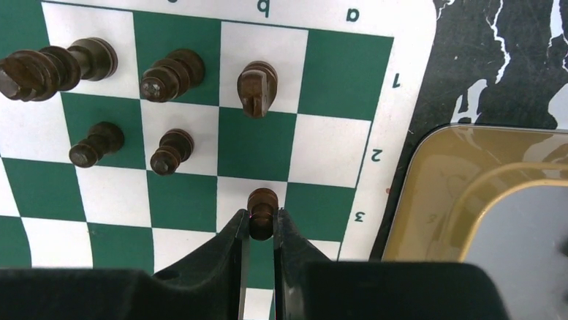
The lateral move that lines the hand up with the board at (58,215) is 115 mm to the left.
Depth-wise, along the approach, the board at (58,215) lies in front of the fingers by 17 mm.
